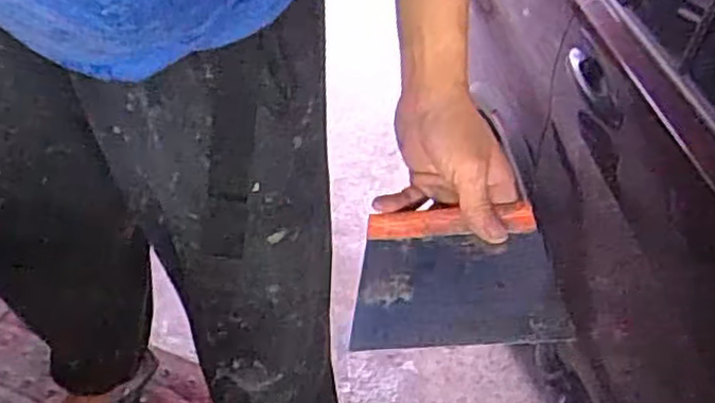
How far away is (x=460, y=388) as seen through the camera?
90.65 inches

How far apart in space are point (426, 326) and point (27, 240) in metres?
0.509

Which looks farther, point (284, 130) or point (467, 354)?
point (467, 354)

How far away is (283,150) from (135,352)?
1.794ft

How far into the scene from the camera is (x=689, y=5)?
52.17 inches

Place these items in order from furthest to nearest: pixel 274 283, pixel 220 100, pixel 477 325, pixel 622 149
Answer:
pixel 622 149
pixel 274 283
pixel 220 100
pixel 477 325

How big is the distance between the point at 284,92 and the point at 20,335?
3.053 ft

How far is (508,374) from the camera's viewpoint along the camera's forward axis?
2.293 meters

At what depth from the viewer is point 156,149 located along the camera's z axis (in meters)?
0.607

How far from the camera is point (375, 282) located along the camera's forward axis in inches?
20.37

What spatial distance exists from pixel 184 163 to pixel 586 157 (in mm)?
1123

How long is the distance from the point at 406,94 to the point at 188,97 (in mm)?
173

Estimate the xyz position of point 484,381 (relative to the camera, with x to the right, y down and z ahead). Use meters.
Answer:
(0.397, 0.564, 2.297)

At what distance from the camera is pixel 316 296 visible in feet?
2.566

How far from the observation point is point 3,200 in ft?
2.399

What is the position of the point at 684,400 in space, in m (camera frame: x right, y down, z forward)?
(0.554, 0.337, 1.240)

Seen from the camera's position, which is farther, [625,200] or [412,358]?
[412,358]

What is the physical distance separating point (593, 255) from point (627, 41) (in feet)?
1.438

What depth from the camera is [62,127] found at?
0.648 metres

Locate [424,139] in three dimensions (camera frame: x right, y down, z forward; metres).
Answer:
(0.047, -0.044, 0.516)

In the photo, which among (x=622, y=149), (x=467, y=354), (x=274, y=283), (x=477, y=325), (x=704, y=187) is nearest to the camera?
(x=477, y=325)

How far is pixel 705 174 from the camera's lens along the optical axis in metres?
1.224

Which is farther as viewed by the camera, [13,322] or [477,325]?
[13,322]
